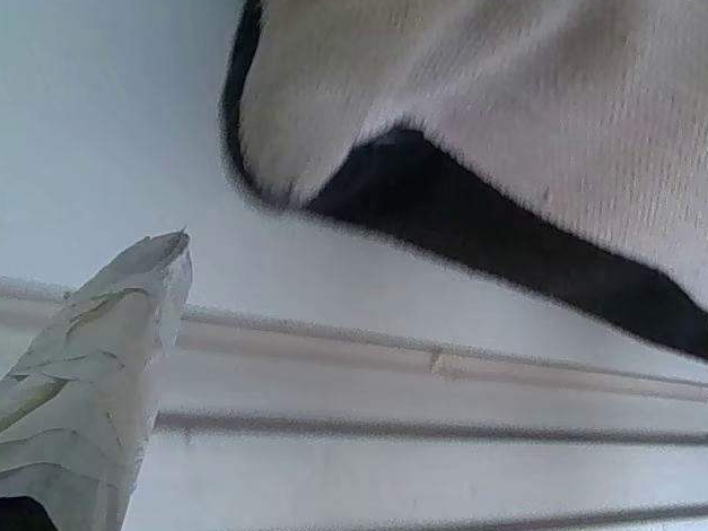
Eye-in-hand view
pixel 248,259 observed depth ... 25 centimeters.
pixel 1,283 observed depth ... 21 centimeters.
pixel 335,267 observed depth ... 27 centimeters.
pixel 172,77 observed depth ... 24 centimeters.
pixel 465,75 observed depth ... 17 centimeters.
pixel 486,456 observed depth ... 32 centimeters.
